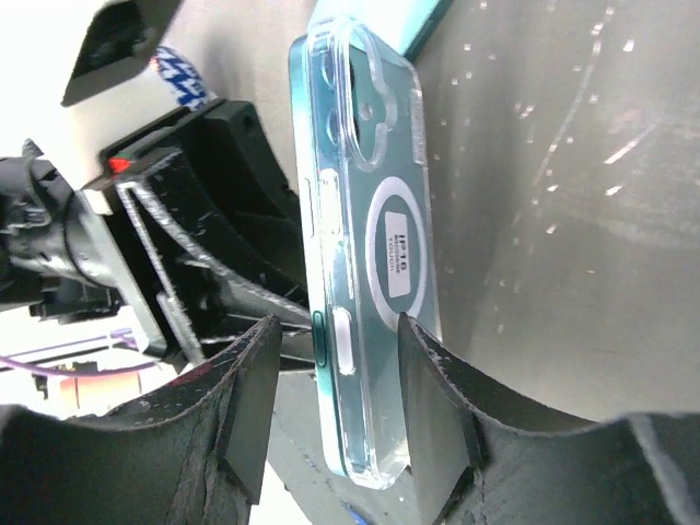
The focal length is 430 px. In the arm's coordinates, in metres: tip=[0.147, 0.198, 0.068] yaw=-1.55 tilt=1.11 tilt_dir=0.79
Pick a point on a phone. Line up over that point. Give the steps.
Phone: at (366, 273)
Going straight down, the gripper lands at: (436, 303)
Error right in the picture ≈ 0.011 m, ignoring height (the point only appears left of the landing spot because of the viewpoint)
Error up in the picture ≈ 0.020 m
Picture right, in the arm's axes = (cos(yaw), sin(yaw)) = (cos(-1.55), sin(-1.55)) = (0.021, -1.000)
Picture up, in the arm's axes = (-sin(yaw), cos(yaw)) = (1.000, 0.021)
Move = error right * picture right + error up * picture up = 0.011 * (0.021, -1.000) + 0.020 * (1.000, 0.021) = (0.020, -0.011) m
New position = tip + move = (0.147, 0.198) + (0.020, -0.011) = (0.167, 0.187) m
Length of the move = sqrt(0.020^2 + (-0.011)^2) = 0.023 m
Lined up before the move (within 0.02 m)? 0.023 >= 0.02, so no
